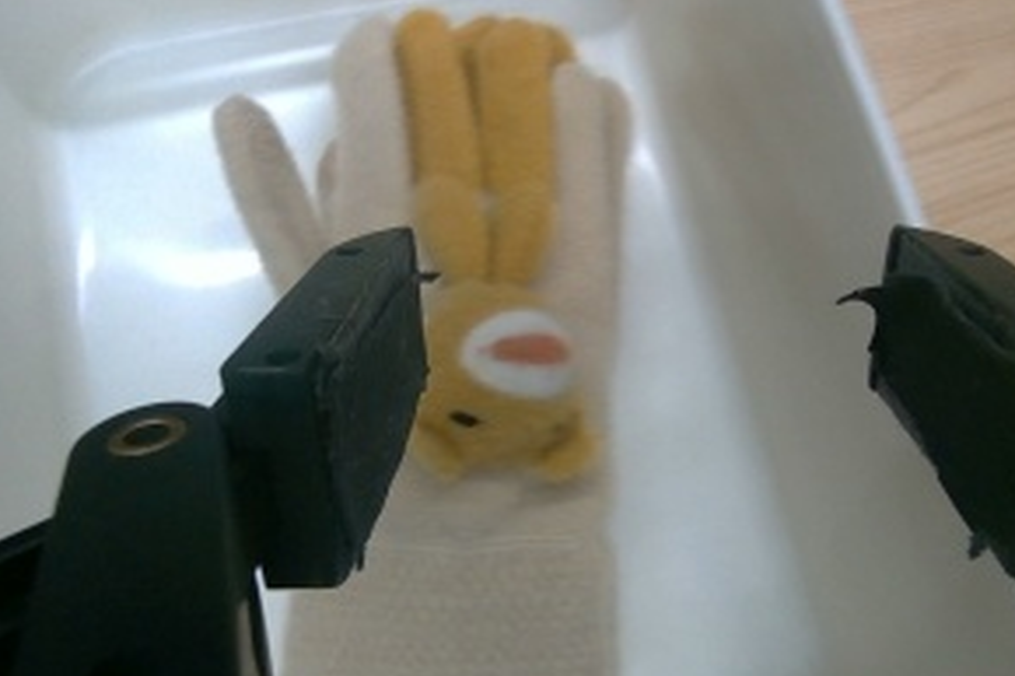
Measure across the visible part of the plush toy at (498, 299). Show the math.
Actual size ≈ 12.2 cm
Edge pixels: (487, 19), (506, 464)
Size in pixels = √((506 - 487)² + (464 - 19)²) = 445 px
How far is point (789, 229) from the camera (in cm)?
23.8
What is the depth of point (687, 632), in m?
0.207
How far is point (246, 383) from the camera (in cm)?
6.9
